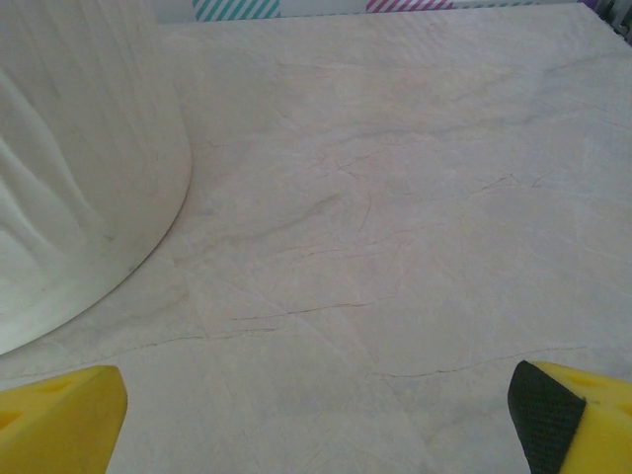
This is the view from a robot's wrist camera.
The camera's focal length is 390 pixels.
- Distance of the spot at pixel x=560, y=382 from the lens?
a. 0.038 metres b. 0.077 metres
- b.
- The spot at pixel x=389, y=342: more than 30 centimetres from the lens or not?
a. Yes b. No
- b.
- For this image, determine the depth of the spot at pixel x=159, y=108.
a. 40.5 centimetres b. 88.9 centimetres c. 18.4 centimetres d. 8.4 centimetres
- c.
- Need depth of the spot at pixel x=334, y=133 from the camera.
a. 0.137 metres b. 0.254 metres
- b.
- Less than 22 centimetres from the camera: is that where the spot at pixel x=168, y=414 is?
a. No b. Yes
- b.
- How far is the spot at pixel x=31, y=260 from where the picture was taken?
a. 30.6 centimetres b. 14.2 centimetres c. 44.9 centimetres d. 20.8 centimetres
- b.
